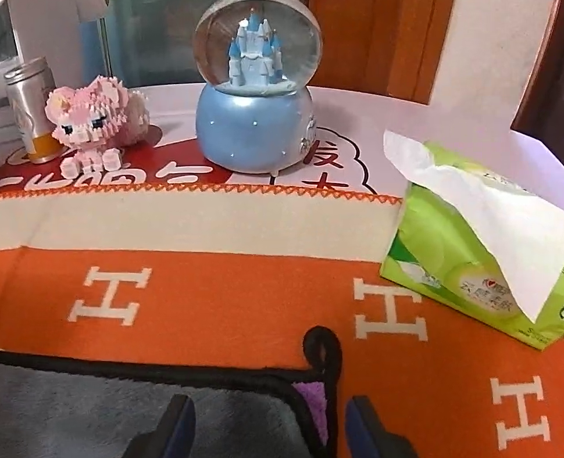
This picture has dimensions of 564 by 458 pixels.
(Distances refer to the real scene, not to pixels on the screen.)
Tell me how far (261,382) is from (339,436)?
0.047 meters

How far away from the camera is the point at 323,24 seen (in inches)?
17.34

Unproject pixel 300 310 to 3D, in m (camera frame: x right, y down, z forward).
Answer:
(0.011, 0.047, 0.201)

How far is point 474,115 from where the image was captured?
19.33 inches

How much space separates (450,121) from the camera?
453 mm

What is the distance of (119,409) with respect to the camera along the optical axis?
0.457ft

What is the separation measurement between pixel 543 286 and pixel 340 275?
0.410 ft

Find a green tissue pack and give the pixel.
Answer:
(489,259)

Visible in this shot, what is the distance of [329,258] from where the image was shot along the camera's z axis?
9.17 inches

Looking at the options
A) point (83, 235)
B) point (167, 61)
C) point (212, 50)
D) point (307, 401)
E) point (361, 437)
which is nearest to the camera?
point (361, 437)

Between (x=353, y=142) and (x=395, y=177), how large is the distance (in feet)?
0.219

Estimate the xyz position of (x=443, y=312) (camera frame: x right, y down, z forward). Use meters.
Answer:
(0.104, 0.049, 0.206)

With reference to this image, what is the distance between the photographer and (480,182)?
0.617 ft

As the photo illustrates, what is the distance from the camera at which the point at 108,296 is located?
0.655 feet

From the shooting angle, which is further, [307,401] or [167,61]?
[167,61]

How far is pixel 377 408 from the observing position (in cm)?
15.9

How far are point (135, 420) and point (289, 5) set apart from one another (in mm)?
277

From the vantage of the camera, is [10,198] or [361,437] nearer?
[361,437]
